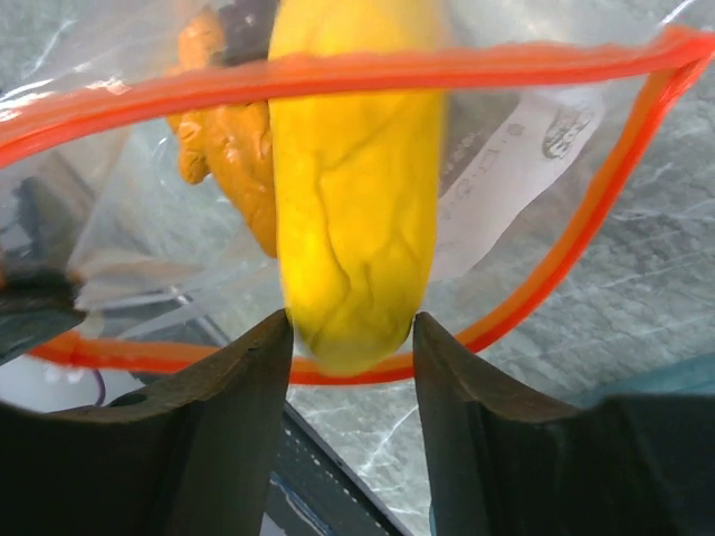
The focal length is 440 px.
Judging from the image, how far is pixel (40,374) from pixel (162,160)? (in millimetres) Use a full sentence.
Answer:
The estimated distance from pixel (162,160) to pixel (40,374) is 386 mm.
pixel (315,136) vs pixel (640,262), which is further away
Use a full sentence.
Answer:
Of pixel (315,136) and pixel (640,262), the more distant from the viewpoint is pixel (640,262).
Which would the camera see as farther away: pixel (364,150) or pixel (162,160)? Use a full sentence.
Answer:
Comparing how far pixel (364,150) and pixel (162,160) are from the camera, the farther is pixel (162,160).
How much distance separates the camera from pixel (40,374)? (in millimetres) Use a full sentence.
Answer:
From where the picture was taken, pixel (40,374) is about 556 mm away.
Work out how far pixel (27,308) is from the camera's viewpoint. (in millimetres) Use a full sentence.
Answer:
In camera coordinates, pixel (27,308) has a depth of 98 mm.
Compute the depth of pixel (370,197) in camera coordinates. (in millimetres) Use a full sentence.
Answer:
The distance from the camera to pixel (370,197) is 126 mm.
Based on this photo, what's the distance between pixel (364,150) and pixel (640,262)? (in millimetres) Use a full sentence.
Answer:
The segment joining pixel (364,150) and pixel (640,262) has a length of 199 mm.
